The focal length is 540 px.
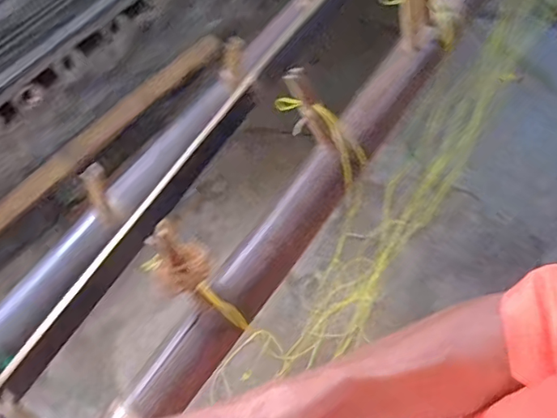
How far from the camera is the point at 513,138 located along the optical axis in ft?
5.13

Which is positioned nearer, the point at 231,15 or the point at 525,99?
the point at 525,99

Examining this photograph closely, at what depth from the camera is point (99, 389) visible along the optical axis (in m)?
1.39

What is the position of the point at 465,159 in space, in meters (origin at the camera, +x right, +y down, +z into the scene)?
(0.509, -0.135, 1.482)

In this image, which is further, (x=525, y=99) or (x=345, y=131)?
(x=525, y=99)

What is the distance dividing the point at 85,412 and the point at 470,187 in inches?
46.56

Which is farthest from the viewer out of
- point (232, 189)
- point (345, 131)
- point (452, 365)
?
point (232, 189)

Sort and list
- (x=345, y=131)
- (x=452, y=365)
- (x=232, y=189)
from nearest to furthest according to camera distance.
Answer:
(x=452, y=365)
(x=345, y=131)
(x=232, y=189)

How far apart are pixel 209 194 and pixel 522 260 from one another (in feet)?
2.68

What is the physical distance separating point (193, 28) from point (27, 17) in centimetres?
50.3

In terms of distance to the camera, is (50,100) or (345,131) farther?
(50,100)

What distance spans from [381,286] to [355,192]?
23.9cm

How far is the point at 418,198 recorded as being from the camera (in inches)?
54.00

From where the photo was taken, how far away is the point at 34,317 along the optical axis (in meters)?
0.45

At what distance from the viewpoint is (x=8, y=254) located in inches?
55.94

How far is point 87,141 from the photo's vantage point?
4.946 ft

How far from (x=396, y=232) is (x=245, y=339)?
1.510 feet

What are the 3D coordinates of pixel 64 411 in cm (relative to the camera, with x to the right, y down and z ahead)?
(-54.3, 51.5, 135.5)

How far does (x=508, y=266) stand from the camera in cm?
135.1

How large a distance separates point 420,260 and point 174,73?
90.9 cm

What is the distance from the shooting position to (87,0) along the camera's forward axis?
4.370 feet

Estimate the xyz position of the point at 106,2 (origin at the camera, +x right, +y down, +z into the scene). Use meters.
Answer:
(-0.440, -0.527, 1.369)

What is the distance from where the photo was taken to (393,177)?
135.9 cm
